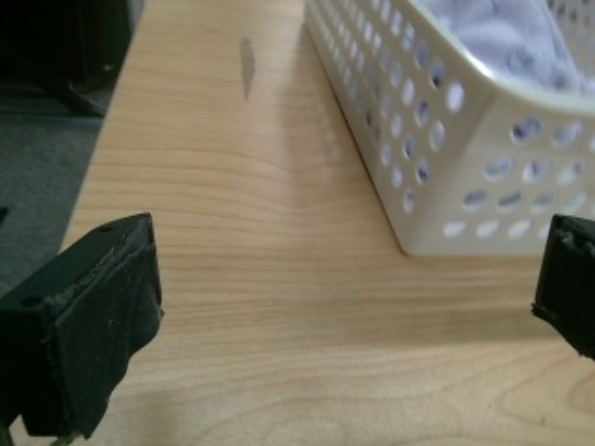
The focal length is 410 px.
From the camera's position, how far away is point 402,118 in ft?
0.510

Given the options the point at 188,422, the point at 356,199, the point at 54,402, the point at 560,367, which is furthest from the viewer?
the point at 356,199

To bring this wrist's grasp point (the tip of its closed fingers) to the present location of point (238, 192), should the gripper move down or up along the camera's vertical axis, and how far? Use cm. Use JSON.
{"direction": "up", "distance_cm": 2.1}

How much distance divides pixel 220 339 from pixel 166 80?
16.5cm

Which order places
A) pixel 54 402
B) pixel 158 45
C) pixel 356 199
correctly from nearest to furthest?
pixel 54 402
pixel 356 199
pixel 158 45

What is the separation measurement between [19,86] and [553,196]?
135.8 centimetres

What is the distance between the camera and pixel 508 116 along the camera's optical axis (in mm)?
109

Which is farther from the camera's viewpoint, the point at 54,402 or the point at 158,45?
the point at 158,45

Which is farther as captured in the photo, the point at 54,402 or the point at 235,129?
the point at 235,129

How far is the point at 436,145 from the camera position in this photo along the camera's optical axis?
13.3 cm

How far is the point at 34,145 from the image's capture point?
1046mm

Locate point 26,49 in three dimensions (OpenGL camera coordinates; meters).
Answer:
(-0.666, 0.428, -1.002)

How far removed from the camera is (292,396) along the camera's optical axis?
119mm

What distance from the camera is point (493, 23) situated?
21.0 centimetres

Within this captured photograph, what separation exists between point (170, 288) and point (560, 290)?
11.3cm

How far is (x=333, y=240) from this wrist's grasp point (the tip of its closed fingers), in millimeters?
52

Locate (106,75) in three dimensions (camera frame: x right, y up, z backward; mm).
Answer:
(-523, 407, -1116)

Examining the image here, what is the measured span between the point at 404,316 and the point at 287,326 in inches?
1.70

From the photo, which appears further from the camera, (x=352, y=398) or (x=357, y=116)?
(x=357, y=116)

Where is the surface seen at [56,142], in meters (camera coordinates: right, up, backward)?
(-0.631, 0.212, -1.068)

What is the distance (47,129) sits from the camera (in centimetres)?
110.0

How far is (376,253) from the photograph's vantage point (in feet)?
0.540

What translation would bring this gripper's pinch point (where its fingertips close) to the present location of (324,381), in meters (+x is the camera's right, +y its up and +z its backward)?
(-0.004, -0.041, -0.010)

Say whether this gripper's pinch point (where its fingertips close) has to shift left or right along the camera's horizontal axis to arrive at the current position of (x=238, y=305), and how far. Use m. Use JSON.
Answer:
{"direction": "left", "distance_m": 0.032}

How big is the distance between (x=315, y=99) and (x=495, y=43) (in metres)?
0.101

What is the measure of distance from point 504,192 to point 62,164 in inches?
43.47

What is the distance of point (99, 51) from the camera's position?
1063 millimetres
